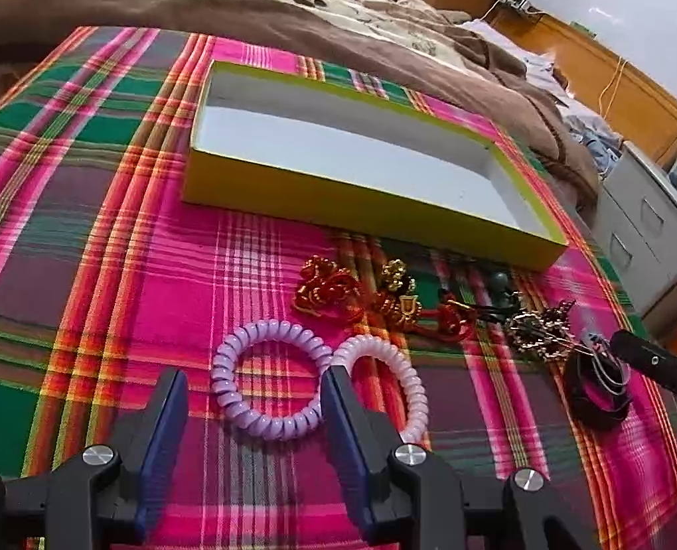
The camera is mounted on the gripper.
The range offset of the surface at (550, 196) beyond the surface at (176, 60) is 11.0 cm.
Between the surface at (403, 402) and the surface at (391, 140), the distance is 24.8 cm.
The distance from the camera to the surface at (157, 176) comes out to 21.3 cm.
